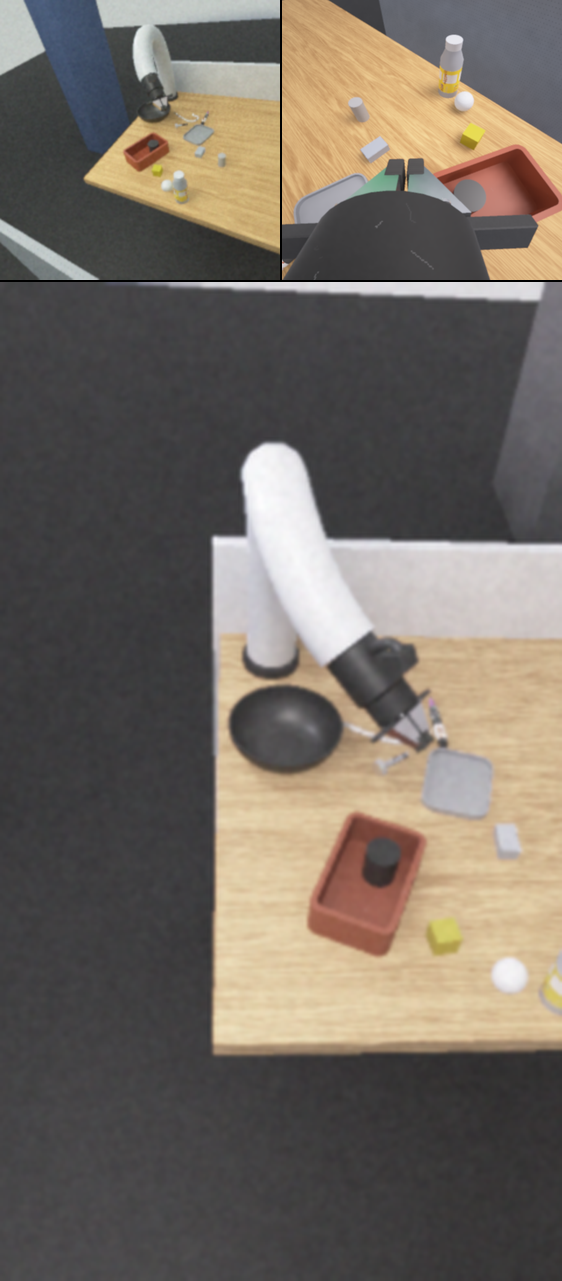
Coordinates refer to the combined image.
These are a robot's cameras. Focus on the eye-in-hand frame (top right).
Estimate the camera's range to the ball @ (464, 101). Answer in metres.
0.328 m.
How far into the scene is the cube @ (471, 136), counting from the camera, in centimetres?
28.7 cm.
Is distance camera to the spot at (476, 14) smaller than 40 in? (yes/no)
Yes.
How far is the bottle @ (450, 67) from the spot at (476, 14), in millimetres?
444 mm.
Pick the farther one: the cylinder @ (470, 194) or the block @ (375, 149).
The block.
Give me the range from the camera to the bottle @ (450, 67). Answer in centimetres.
31.6 cm.
